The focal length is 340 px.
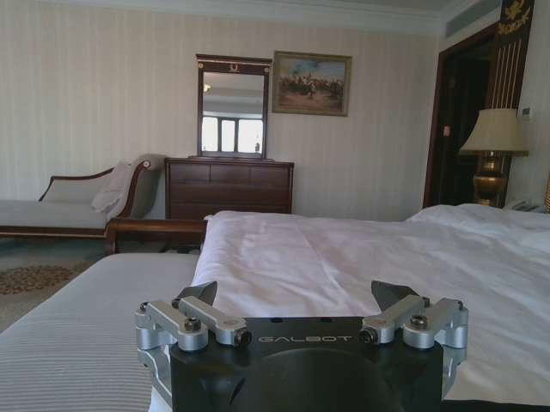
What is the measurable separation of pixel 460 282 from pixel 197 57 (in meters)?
3.157

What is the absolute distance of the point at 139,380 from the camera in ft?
2.204

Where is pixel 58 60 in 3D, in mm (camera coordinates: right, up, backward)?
(-2076, 1430, -3184)

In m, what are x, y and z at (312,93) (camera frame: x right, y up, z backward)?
(0.363, 1.201, -3.473)

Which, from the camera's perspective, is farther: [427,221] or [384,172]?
[384,172]

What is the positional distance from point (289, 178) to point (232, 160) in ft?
1.757

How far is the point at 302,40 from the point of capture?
3.399 meters

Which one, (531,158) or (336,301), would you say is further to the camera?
(531,158)

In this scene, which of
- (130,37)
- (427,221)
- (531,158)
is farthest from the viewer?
(130,37)

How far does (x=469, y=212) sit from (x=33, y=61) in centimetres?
384.4

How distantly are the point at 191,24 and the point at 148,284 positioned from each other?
2980mm

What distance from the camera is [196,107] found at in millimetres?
3380

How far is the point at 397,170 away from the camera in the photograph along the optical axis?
12.168ft

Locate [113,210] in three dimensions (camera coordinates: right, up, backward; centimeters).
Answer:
(-134.5, 0.2, -277.2)

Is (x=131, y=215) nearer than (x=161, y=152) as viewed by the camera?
Yes

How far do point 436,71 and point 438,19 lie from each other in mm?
527

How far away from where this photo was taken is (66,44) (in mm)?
3171

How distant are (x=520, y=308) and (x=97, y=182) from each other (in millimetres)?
3379

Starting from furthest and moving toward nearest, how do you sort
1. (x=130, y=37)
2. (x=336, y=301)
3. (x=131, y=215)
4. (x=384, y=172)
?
1. (x=384, y=172)
2. (x=130, y=37)
3. (x=131, y=215)
4. (x=336, y=301)

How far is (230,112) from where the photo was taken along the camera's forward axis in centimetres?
338.7

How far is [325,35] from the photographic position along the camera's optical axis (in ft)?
11.202

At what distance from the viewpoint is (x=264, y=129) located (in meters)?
3.443

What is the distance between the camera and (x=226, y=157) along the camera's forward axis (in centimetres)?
340.9
